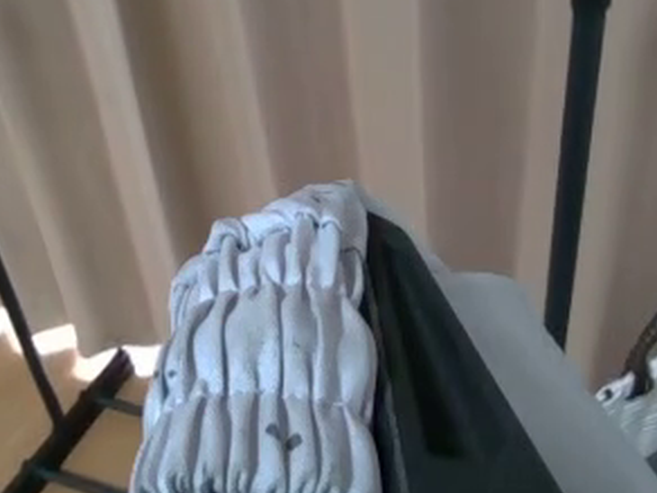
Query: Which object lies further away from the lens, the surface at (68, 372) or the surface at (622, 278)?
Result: surface at (68, 372)
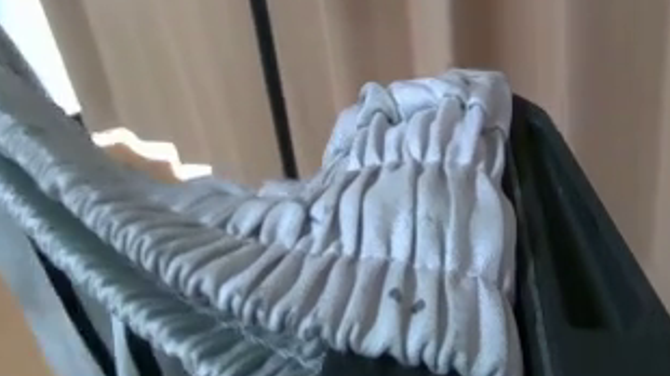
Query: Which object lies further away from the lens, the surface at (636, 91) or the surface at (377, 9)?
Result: surface at (377, 9)
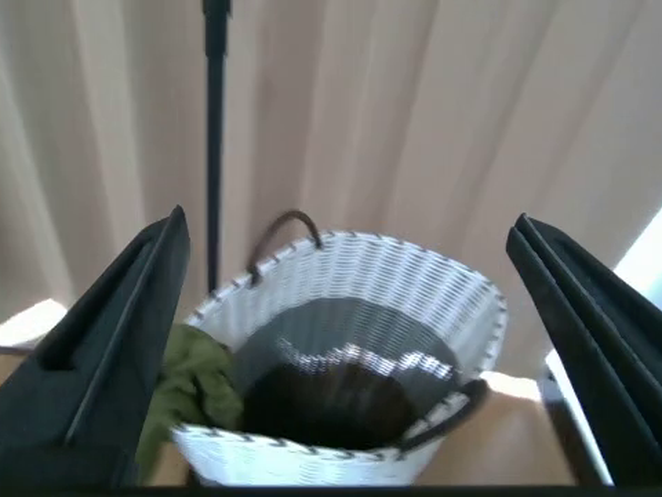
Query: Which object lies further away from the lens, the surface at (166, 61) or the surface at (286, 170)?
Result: surface at (286, 170)
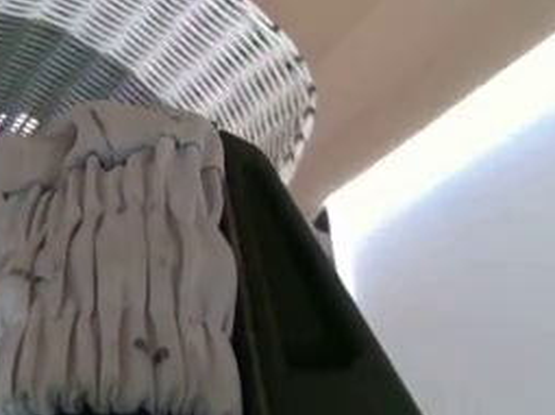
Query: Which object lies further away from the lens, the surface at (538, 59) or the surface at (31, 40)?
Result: surface at (538, 59)
